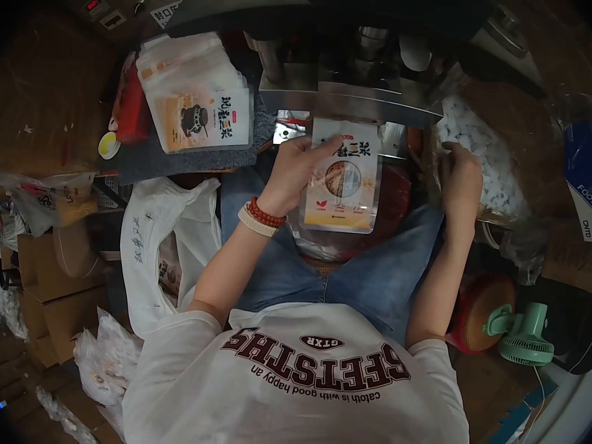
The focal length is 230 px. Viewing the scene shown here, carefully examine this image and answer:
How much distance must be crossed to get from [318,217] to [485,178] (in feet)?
0.958

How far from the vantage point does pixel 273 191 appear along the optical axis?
28.1 cm

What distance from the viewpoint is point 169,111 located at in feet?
1.046

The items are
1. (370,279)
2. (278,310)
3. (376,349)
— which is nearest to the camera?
(376,349)

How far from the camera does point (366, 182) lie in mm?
300

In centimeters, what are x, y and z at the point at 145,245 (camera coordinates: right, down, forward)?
(-33.2, 4.9, 42.0)

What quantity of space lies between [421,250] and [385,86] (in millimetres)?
393

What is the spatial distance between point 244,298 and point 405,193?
45.6cm

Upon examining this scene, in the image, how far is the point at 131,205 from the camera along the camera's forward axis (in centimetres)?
41.1

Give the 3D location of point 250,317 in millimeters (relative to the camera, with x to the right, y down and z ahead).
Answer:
(-93, 193, 427)

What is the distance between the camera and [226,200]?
0.453 meters

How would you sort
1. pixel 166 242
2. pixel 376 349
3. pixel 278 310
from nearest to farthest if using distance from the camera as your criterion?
pixel 376 349 → pixel 278 310 → pixel 166 242

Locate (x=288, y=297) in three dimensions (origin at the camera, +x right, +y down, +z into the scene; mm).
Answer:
(-16, 154, 452)

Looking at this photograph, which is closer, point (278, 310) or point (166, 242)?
point (278, 310)

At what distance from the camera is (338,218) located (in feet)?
1.045

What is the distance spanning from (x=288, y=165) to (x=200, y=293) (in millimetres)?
231

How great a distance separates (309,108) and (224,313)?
13.04 inches

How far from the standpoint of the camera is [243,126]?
1.104 feet

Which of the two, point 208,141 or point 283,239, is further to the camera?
point 283,239

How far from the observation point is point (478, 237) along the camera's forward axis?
2.549 ft

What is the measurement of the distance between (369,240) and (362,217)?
23.5 cm

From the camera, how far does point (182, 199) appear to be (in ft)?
1.426

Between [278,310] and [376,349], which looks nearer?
[376,349]
